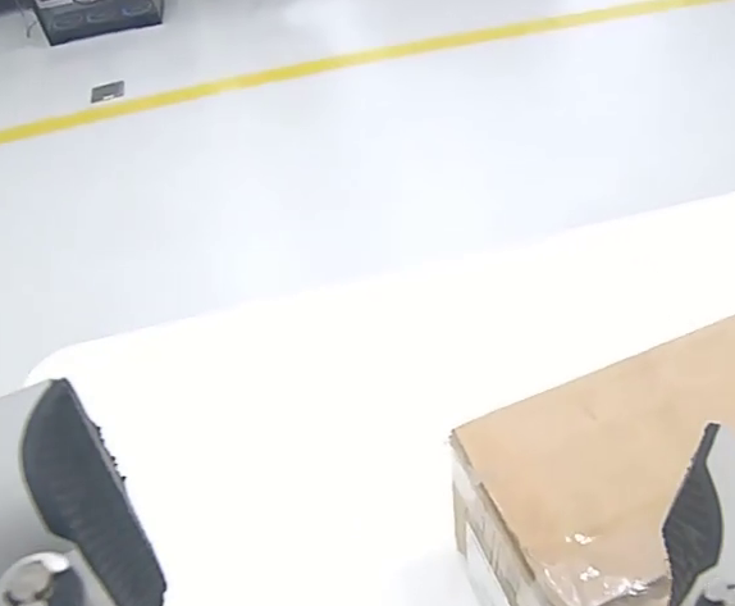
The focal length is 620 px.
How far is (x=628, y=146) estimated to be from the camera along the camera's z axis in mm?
1819

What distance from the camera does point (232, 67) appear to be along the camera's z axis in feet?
7.840

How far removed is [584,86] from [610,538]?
2046 mm

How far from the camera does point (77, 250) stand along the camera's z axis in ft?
5.812

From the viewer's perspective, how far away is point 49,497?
8.7 centimetres

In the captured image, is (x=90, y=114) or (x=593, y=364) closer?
(x=593, y=364)

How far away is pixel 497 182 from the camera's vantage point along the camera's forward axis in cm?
176.7

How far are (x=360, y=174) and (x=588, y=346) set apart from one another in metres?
1.372

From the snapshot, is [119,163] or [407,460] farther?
[119,163]

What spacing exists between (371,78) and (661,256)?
5.799 feet

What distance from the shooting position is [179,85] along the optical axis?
7.683 ft

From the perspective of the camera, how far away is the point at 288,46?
243.8 centimetres

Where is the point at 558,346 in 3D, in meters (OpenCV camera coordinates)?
(0.179, 0.040, 0.564)

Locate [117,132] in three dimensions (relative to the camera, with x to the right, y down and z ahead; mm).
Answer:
(-834, -561, 2166)

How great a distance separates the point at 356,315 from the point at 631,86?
5.905 feet

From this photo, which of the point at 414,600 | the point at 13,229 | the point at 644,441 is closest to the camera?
the point at 644,441

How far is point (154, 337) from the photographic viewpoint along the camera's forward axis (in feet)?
2.087

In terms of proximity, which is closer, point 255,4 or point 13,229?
point 13,229

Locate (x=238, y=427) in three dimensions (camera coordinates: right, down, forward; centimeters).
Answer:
(-11.5, 11.1, 54.5)

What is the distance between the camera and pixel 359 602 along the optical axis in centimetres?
42.3

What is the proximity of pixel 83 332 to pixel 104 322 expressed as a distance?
0.179 ft

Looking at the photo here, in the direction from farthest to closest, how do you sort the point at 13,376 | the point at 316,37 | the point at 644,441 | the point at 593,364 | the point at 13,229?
1. the point at 316,37
2. the point at 13,229
3. the point at 13,376
4. the point at 593,364
5. the point at 644,441

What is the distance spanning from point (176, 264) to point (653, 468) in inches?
60.59
